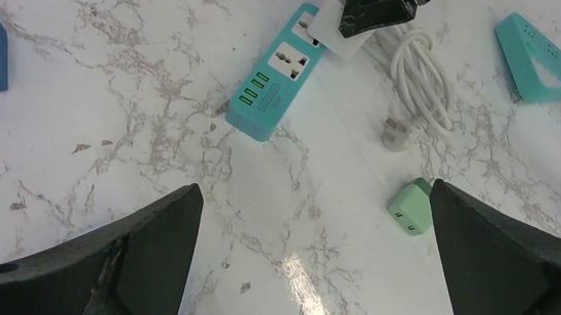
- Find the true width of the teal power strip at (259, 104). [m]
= 0.05
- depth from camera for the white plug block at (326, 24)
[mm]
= 389
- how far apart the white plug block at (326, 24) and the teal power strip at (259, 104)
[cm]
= 10
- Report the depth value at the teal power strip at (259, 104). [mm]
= 375
